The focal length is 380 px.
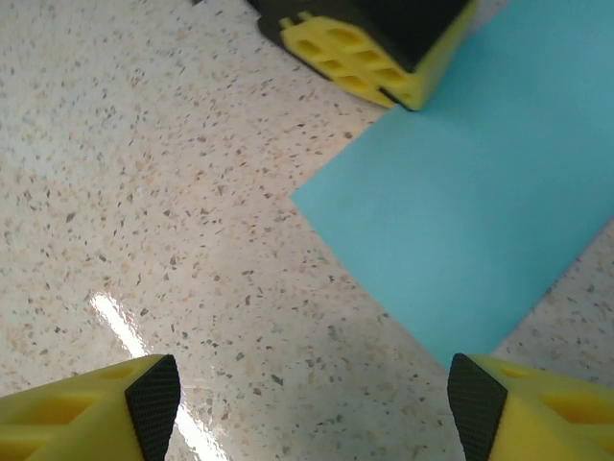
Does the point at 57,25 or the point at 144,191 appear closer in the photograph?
the point at 144,191

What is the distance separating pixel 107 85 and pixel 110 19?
45mm

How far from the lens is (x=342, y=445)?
0.458 feet

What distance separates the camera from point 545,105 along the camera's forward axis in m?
0.17

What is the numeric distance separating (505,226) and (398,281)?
50 millimetres

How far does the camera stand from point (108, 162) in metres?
0.18

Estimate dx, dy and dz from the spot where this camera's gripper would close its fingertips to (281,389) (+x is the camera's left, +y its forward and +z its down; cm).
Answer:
(1.2, 5.4, 2.6)

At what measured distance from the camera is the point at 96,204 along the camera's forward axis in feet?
0.59

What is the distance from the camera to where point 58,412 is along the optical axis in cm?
7.0

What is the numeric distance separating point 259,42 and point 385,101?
0.08 m

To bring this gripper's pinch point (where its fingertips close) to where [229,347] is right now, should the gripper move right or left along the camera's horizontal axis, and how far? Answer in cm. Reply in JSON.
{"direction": "left", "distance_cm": 3.4}

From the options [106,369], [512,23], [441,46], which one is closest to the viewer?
[106,369]

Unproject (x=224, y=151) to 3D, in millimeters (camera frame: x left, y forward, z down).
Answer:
(40, 179, -40)

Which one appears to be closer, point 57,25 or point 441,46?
point 441,46

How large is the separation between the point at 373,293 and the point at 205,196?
87 millimetres

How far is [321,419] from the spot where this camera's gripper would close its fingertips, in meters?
0.06

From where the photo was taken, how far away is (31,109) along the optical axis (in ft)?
0.66

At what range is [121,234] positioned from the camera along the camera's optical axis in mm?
173

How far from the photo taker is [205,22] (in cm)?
20.3

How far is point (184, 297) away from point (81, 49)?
15.6cm

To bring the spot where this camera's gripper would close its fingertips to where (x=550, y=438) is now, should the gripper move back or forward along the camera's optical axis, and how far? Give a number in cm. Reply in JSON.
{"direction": "back", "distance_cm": 3.7}

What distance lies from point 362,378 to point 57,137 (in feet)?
0.62

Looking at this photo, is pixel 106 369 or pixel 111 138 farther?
pixel 111 138

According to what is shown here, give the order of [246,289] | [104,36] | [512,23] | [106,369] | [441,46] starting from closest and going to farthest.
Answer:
[106,369] → [441,46] → [246,289] → [512,23] → [104,36]

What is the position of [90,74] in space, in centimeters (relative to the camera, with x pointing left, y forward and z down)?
(11.8, 20.2, -8.7)

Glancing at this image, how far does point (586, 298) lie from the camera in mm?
144

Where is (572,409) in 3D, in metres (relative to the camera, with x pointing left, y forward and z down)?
(-0.049, 0.069, 0.033)
